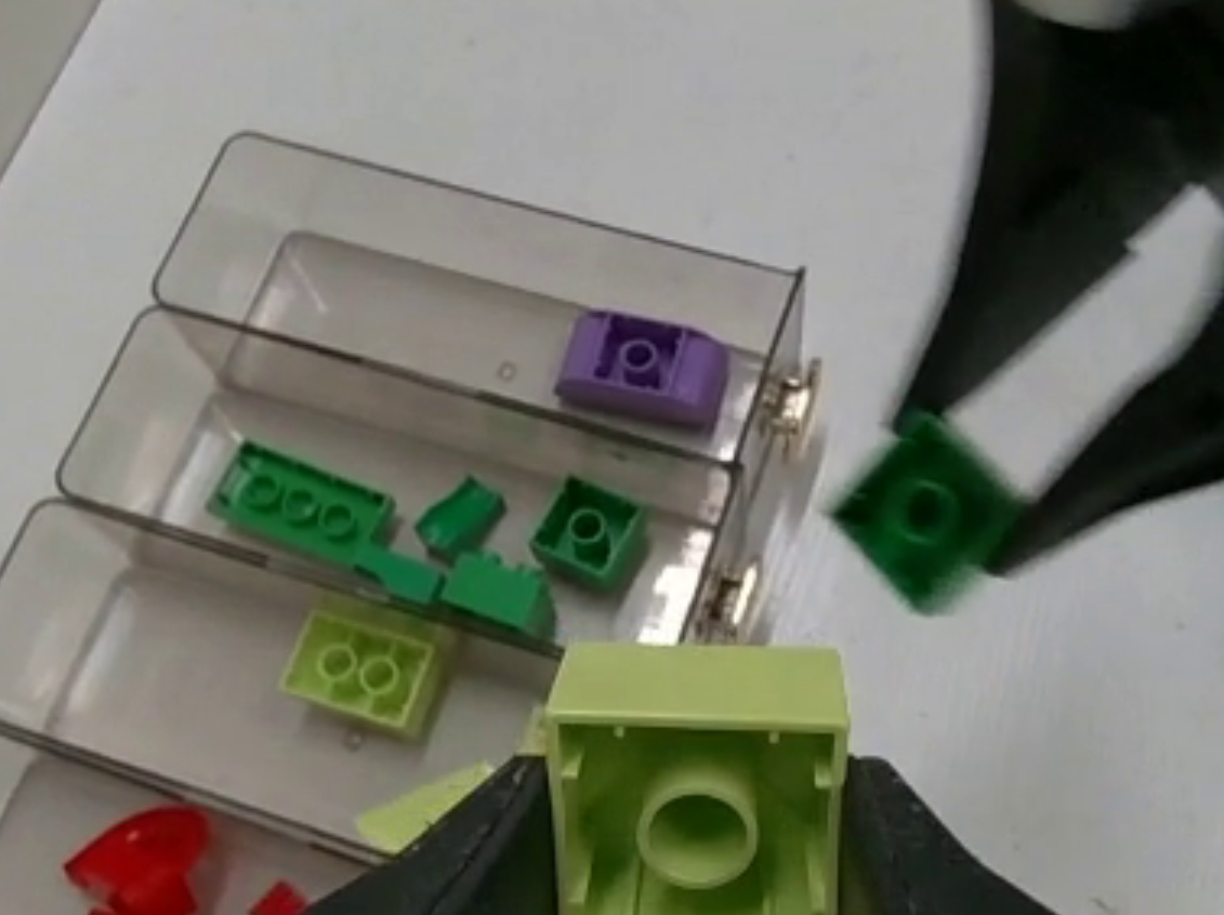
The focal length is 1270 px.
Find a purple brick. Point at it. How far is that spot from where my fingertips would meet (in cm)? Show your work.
Where the fingertips would meet: pixel (693, 786), depth: about 14.9 cm
Purple brick: pixel (637, 368), depth: about 48.1 cm
Forward = object depth - fingertip depth = 48.1 - 14.9 = 33.2 cm
Right of the fingertips: about -3.4 cm
Down from the fingertips: about -12.2 cm
Total distance = sqrt(forward^2 + right^2 + down^2) = sqrt(33.2^2 + (-3.4)^2 + (-12.2)^2) = 35.5 cm
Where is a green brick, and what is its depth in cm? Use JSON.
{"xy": [693, 757], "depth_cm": 14.7}
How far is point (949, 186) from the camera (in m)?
0.532
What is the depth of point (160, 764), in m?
0.462
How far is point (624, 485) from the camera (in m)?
0.469
